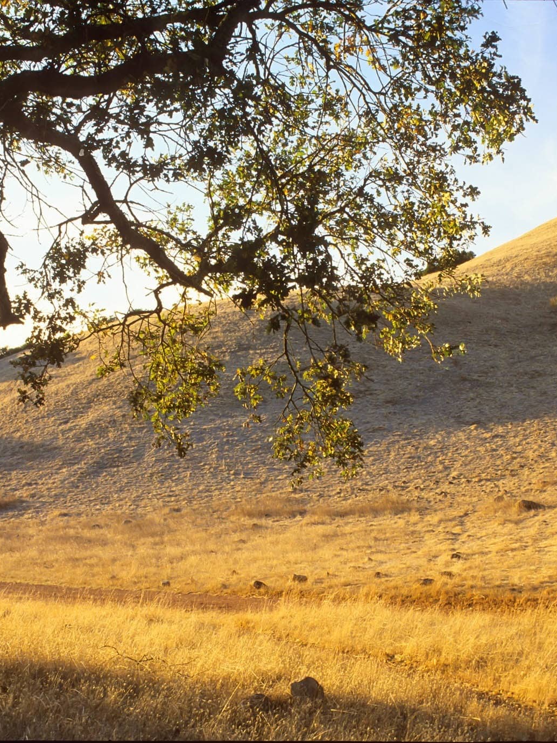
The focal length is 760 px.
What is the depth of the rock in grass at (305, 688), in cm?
691.8
